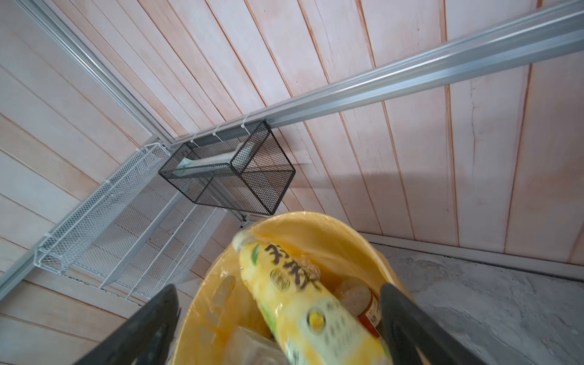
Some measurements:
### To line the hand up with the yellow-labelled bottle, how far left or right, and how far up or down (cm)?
right 4.2 cm, down 8.4 cm

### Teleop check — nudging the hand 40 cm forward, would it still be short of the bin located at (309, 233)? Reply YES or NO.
NO

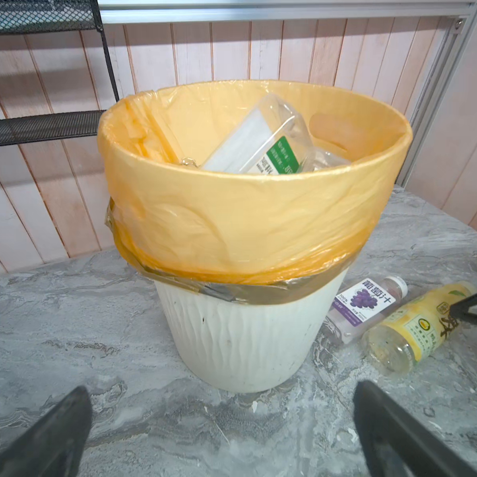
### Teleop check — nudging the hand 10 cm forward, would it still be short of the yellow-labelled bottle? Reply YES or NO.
YES

